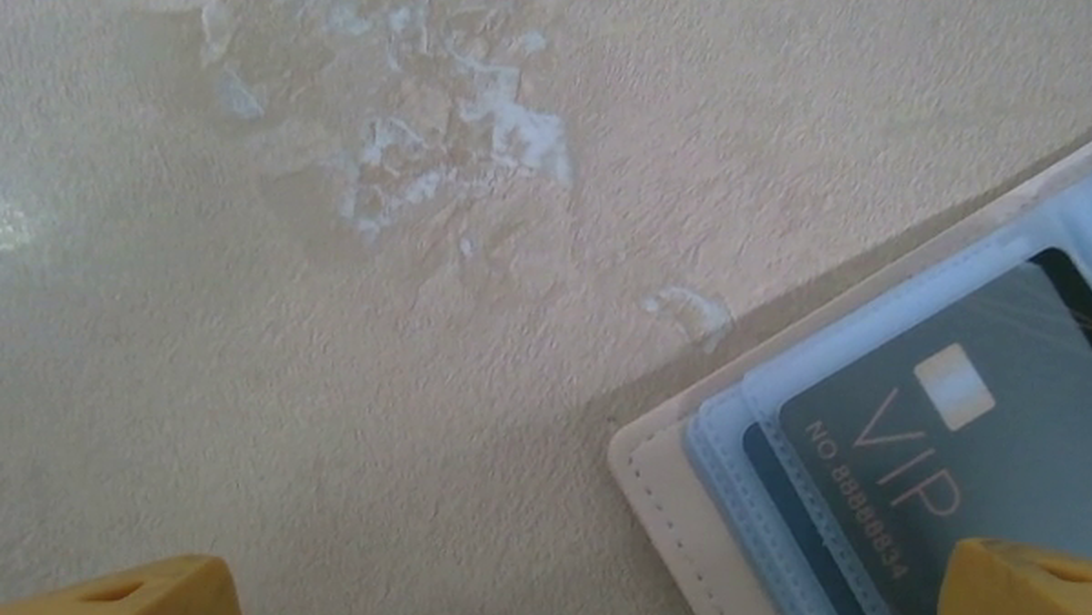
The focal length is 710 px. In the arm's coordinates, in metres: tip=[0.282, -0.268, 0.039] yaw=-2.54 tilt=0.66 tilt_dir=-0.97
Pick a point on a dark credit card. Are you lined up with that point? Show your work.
Dark credit card: at (996, 433)
Spot straight below the gripper: (581, 558)
Error right in the picture ~ 0.062 m
Error up in the picture ~ 0.019 m
Picture right, in the arm's axes = (cos(yaw), sin(yaw)) = (cos(-2.54), sin(-2.54)) = (-0.824, -0.566)
Picture up, in the arm's axes = (-sin(yaw), cos(yaw)) = (0.566, -0.824)
Move = error right * picture right + error up * picture up = 0.062 * (-0.824, -0.566) + 0.019 * (0.566, -0.824) = (-0.040, -0.051) m
New position = tip + move = (0.282, -0.268) + (-0.040, -0.051) = (0.242, -0.319) m
Length of the move = sqrt((-0.040)**2 + (-0.051)**2) = 0.065 m
Lined up (within 0.02 m)? 0.065 >= 0.02, so no
